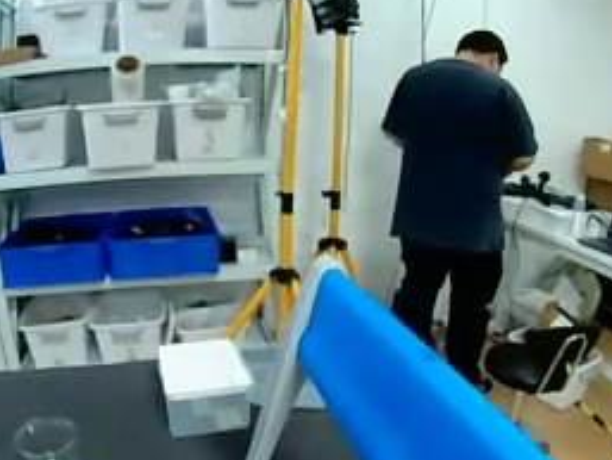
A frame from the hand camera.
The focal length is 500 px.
### I'm checking: the white box @ (210, 387) further than 0.8m from the camera?
No

### I'm checking: the surface at (475, 241) further than 2.2m from the camera?
No

### I'm checking: the surface at (560, 458) further than 0.8m from the camera?
Yes

### I'm checking: the surface at (306, 44) further than 4m from the camera?
No

### I'm checking: the surface at (346, 449) further than 0.23m from the camera?
Yes

### I'm checking: the surface at (236, 163) further than 3m from the camera?
No

### what depth is the surface at (25, 342) at
In metres, please. Leave out the unit.
1.87

